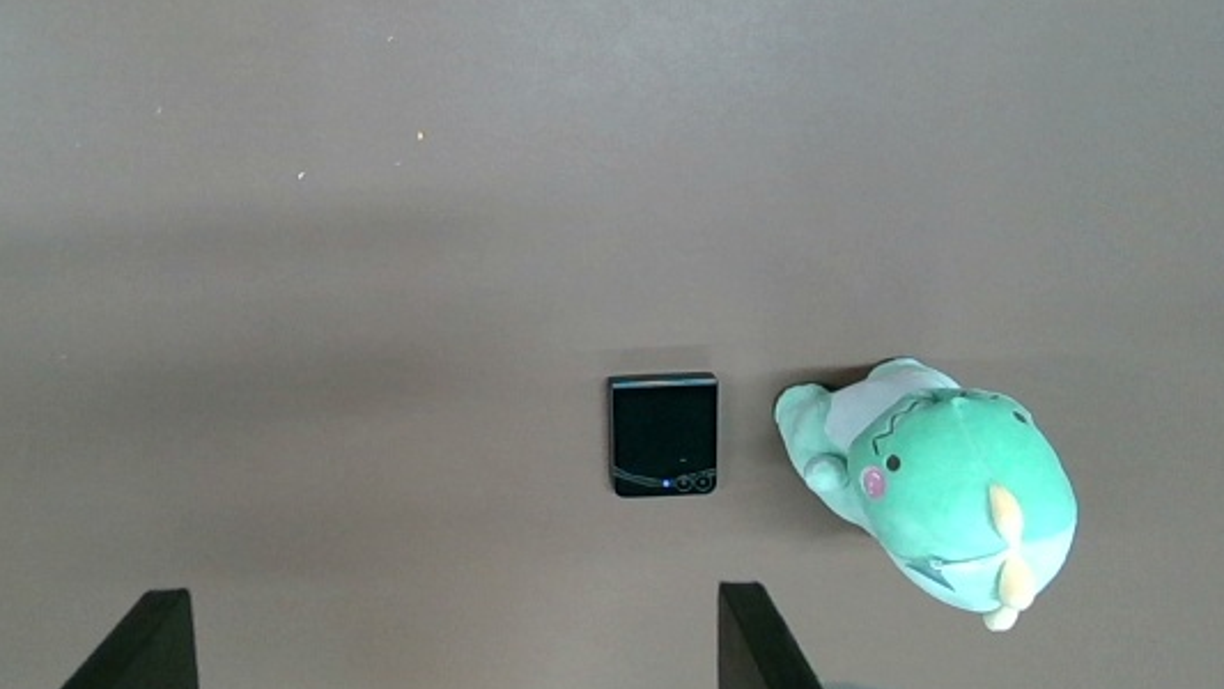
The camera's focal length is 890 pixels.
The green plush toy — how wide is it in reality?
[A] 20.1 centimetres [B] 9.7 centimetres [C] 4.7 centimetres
[B]
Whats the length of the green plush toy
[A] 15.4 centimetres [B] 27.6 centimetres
[A]
